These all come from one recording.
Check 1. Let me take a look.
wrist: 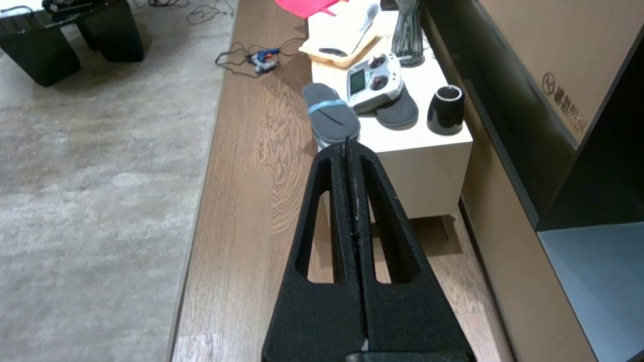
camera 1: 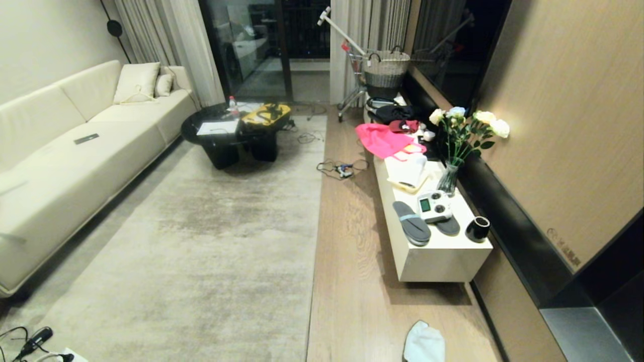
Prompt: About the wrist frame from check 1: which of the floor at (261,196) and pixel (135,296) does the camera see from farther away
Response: The floor at (261,196).

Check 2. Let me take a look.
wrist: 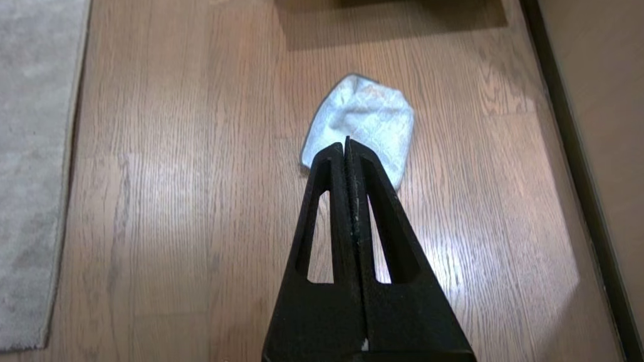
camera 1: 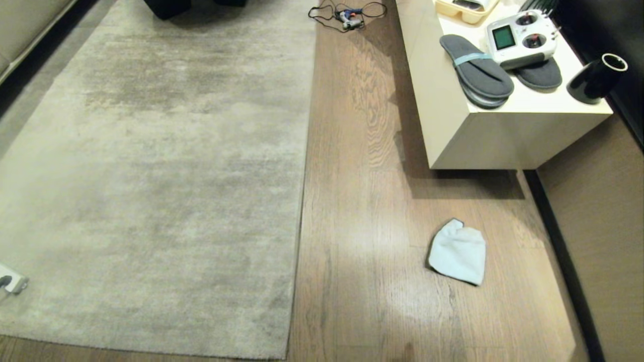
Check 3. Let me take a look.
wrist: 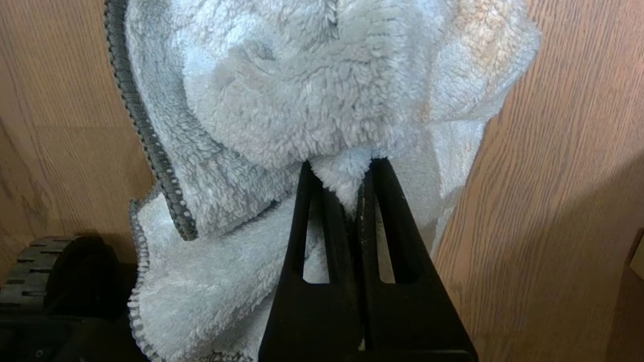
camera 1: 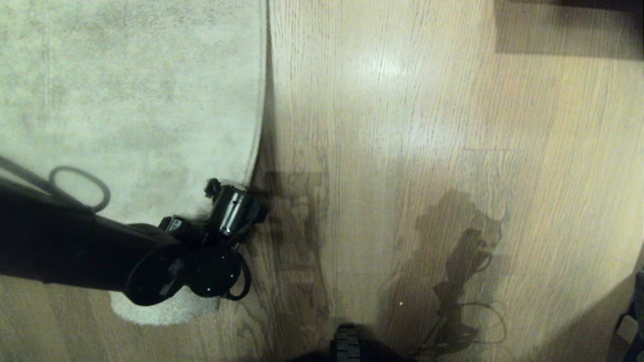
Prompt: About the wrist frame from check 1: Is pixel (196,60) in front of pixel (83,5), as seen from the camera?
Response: No.

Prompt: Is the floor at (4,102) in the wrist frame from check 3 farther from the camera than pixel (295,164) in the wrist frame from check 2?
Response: No.

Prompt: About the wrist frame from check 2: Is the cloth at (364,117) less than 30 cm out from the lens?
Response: No.

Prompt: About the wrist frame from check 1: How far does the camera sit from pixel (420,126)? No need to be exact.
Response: 104 cm.

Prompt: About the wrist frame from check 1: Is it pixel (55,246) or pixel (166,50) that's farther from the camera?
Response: Pixel (166,50).

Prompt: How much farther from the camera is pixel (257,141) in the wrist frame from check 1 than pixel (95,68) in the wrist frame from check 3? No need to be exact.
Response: 122 cm.

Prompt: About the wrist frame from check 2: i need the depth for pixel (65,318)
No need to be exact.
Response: 68 cm.

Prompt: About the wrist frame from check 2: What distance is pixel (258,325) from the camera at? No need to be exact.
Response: 65 cm.

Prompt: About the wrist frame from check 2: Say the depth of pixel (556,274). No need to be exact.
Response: 66 cm.

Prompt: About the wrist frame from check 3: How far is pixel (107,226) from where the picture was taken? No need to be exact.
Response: 52 cm.

